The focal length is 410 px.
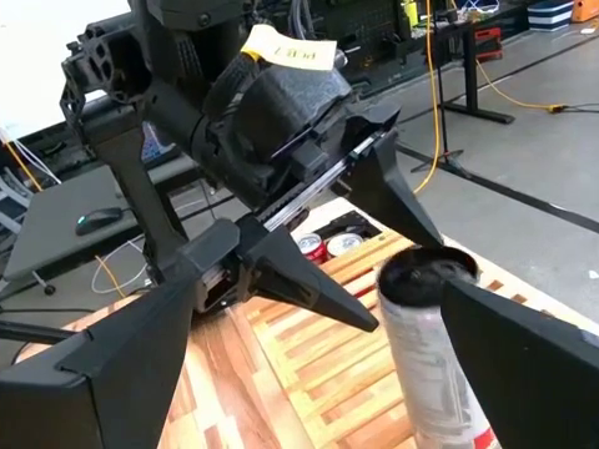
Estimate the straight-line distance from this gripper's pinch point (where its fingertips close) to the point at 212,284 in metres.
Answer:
0.123

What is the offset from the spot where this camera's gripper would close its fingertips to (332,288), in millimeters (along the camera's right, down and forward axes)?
(10, 17, 114)

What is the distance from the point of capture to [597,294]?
5.122 feet

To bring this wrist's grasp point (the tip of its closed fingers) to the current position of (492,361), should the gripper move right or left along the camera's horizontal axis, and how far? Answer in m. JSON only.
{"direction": "right", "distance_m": 0.033}

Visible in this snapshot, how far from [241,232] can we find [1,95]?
3.335m

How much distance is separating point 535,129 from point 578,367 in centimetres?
318.8

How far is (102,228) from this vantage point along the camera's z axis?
103.9cm

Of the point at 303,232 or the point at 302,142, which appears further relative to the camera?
the point at 303,232

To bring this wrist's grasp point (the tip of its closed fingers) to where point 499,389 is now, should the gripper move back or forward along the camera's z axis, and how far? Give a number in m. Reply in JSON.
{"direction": "back", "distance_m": 0.025}

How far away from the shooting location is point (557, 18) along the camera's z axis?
432.5 cm

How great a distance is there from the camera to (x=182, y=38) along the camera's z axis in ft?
0.714

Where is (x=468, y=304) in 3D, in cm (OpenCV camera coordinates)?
(3.9, 1.9, 9.4)

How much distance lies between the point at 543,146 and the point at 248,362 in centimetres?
260.6

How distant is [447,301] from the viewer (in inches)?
4.15

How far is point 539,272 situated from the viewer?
1.727 m

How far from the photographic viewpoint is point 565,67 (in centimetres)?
350.5

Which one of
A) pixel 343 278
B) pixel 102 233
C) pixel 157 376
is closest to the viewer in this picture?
pixel 157 376

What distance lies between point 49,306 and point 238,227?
9.319 ft

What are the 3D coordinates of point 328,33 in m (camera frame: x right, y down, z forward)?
(0.154, -1.018, 2.143)

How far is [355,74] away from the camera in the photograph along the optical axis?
232.0 centimetres

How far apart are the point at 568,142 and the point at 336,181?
280.5 cm

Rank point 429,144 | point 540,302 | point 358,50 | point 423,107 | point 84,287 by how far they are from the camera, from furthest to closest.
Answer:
point 423,107 → point 429,144 → point 84,287 → point 358,50 → point 540,302

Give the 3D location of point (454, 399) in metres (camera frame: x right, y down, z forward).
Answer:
(0.076, 0.087, 0.201)

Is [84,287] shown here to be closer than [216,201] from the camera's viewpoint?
Yes

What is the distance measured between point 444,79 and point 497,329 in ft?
13.896

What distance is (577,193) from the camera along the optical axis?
6.850ft

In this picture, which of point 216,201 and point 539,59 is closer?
point 216,201
